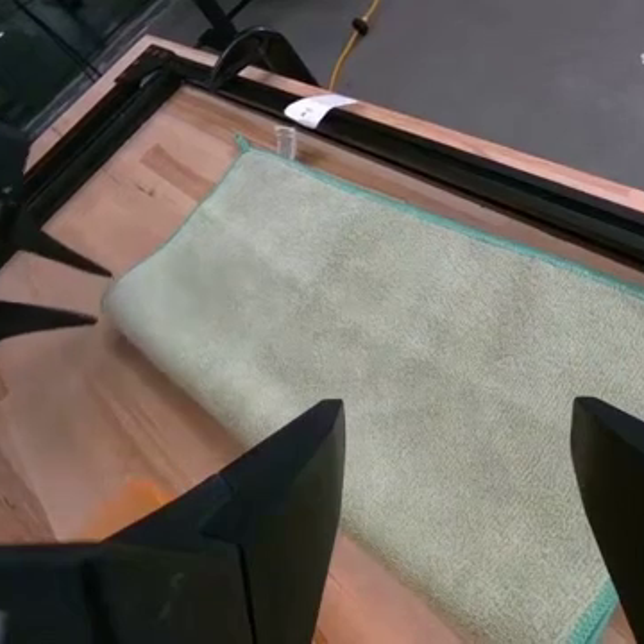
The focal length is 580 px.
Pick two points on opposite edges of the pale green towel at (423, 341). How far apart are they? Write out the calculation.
Actual size: about 18.9 cm
Endpoints: (358, 539), (461, 226)
Apparent size = sqrt((461 - 358)^2 + (539 - 226)^2) = 330 px
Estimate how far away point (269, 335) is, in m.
0.378
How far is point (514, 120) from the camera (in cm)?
169.0
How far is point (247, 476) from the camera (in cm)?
7.4
